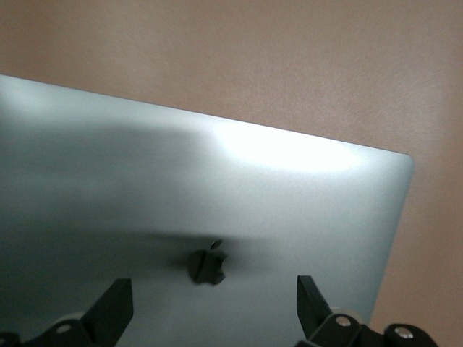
The Euclidean distance from the gripper fingertips to the slim silver-grey laptop is 0.092 metres.
